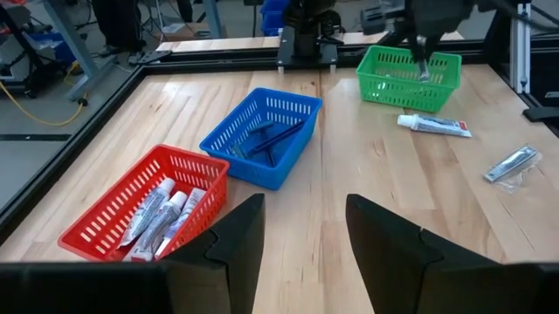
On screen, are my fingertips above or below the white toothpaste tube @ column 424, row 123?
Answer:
below
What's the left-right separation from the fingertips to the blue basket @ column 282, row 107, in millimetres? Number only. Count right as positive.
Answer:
-10
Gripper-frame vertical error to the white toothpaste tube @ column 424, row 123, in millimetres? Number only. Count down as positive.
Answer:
35
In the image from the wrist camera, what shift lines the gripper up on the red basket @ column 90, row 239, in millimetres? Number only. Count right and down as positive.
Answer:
-212, 124
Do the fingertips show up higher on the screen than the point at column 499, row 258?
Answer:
yes
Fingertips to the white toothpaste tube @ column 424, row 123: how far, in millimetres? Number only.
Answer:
368
